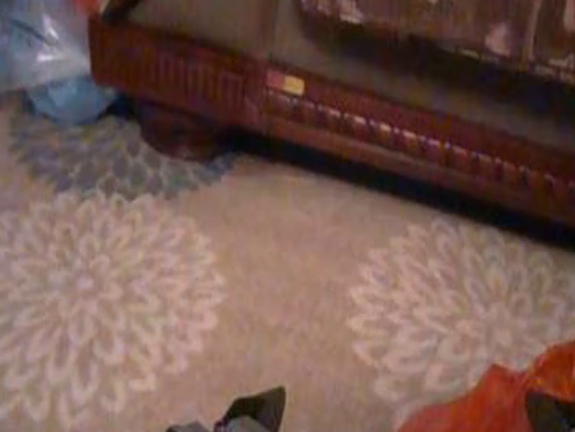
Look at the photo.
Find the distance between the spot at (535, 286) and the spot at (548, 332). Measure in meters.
0.087

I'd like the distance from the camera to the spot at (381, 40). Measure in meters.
0.740

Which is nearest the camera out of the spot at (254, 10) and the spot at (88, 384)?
spot at (88, 384)

